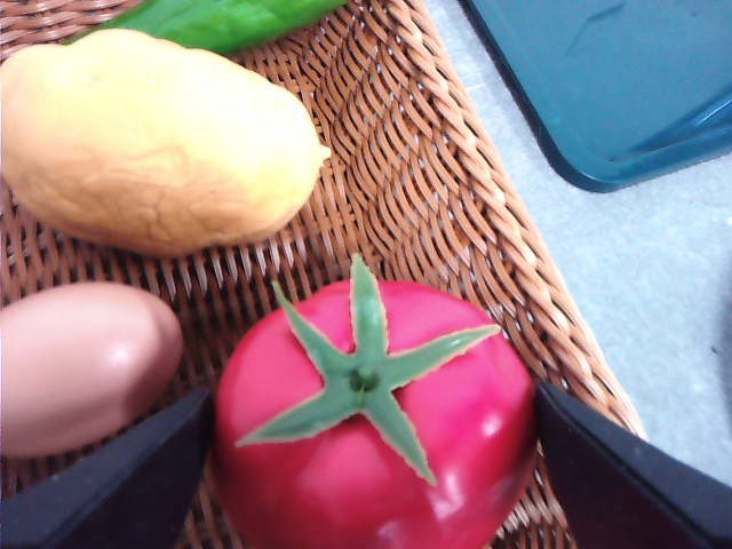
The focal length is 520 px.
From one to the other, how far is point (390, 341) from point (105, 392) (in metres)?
0.080

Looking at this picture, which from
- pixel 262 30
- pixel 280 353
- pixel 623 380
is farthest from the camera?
pixel 623 380

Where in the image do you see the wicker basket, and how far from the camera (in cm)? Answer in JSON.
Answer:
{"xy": [482, 240], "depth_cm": 16.0}

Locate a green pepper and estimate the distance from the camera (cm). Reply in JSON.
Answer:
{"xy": [219, 17], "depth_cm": 17.7}

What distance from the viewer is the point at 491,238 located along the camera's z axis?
15.7cm

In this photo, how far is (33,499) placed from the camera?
3.04 inches

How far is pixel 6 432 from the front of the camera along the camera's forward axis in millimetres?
132

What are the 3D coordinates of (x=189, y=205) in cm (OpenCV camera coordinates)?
(-5.2, -2.0, 14.7)

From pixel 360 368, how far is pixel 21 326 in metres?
0.091

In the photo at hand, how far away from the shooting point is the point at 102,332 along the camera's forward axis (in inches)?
5.46

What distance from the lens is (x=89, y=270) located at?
0.602 feet

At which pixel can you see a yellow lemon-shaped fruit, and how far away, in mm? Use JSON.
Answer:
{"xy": [156, 136], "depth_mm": 140}

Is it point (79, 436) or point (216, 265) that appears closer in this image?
point (79, 436)

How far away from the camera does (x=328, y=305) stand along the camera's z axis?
0.408ft

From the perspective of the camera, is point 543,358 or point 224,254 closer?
point 543,358

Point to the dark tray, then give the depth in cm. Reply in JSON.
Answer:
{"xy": [617, 80], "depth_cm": 26.5}

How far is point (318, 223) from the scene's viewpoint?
0.202m

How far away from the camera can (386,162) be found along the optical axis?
0.191 metres

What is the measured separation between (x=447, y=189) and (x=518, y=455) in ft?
0.294

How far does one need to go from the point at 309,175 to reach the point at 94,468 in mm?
106

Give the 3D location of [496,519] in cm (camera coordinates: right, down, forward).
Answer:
(2.5, 5.0, 10.7)
